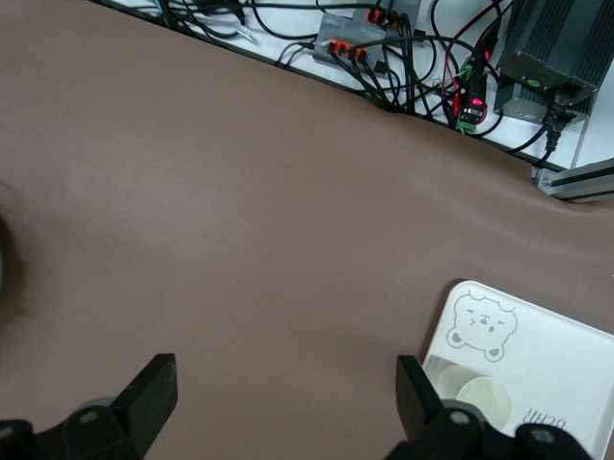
Find the tray. Give the pixel, then the depth in cm.
=> 566,370, 55.7cm
